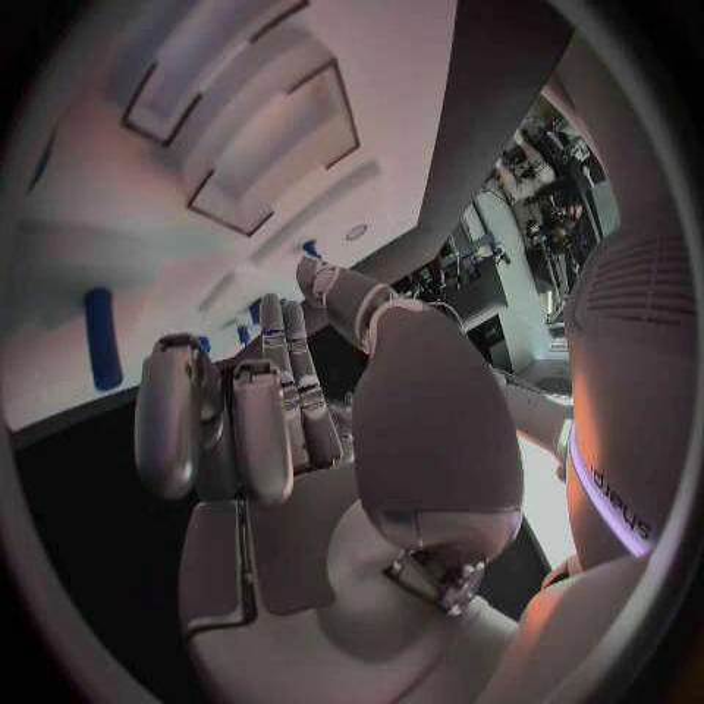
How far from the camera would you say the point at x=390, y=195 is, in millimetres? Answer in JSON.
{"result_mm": 158}

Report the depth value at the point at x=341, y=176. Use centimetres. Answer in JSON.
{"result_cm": 10.9}

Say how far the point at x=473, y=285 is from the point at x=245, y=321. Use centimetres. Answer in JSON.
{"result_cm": 155.9}

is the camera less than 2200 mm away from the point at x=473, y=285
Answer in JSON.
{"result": true}

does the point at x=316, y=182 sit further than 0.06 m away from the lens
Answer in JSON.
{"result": true}

